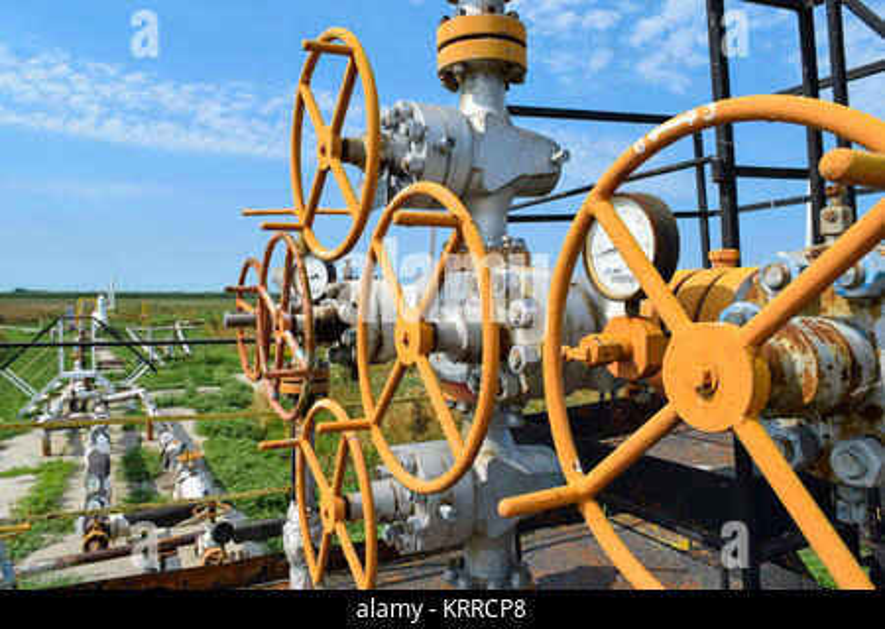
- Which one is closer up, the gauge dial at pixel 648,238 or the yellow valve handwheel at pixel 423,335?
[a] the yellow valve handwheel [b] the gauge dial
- b
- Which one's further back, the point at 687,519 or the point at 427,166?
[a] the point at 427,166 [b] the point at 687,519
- a
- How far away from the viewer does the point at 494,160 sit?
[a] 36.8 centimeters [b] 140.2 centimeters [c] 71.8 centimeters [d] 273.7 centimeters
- b
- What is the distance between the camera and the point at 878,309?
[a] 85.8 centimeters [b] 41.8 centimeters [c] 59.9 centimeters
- a
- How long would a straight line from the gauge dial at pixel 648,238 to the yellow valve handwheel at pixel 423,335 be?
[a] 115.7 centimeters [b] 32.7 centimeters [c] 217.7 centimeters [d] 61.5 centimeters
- b
